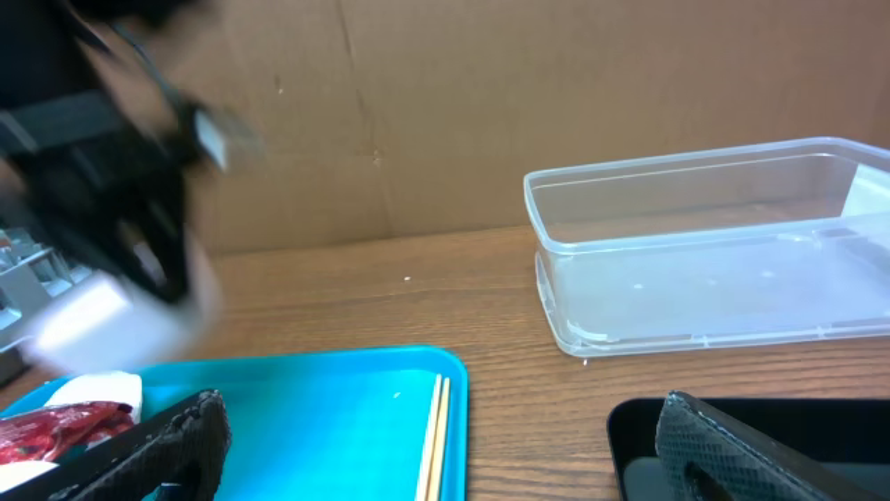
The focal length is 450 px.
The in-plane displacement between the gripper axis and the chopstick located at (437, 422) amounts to 0.4 cm left and 17.7 cm down.
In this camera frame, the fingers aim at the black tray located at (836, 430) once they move down.
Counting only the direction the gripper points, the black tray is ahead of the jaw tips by 11.4 cm.
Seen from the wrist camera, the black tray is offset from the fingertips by 21.8 cm right.
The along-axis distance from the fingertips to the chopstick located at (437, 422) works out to 17.1 cm.
